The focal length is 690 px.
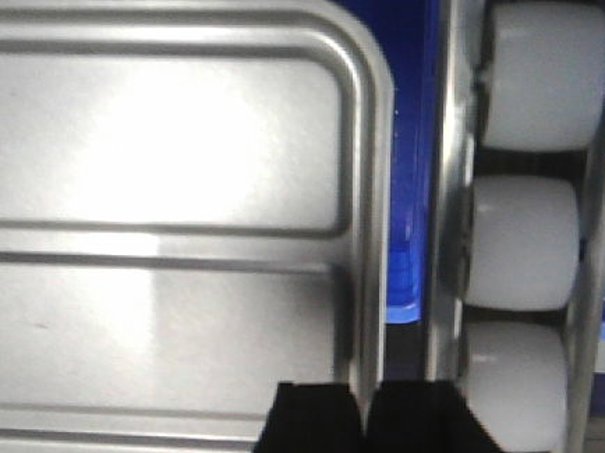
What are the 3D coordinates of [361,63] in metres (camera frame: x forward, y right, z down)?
(0.135, 0.012, -0.032)

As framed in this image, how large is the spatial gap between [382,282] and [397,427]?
0.165 ft

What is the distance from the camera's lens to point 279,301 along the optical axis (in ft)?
0.499

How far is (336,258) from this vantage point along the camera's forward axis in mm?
148

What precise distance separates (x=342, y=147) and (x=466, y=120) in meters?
0.031

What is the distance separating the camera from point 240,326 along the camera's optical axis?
0.507 ft

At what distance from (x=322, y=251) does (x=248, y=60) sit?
0.138 ft

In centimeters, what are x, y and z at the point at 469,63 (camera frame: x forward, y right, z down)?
(14.9, 3.6, -3.6)

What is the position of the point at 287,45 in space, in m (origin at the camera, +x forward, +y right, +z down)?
(0.138, -0.003, -0.036)

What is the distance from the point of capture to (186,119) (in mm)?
145

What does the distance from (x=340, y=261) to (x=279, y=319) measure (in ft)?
0.064

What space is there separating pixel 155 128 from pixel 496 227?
0.076 metres

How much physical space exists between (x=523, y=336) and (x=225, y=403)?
0.238 ft

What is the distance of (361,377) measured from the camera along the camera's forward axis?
152 millimetres

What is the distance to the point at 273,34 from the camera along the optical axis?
137 mm

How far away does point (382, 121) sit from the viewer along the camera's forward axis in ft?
0.446

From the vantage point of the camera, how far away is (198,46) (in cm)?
14.1

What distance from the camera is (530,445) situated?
6.37 inches
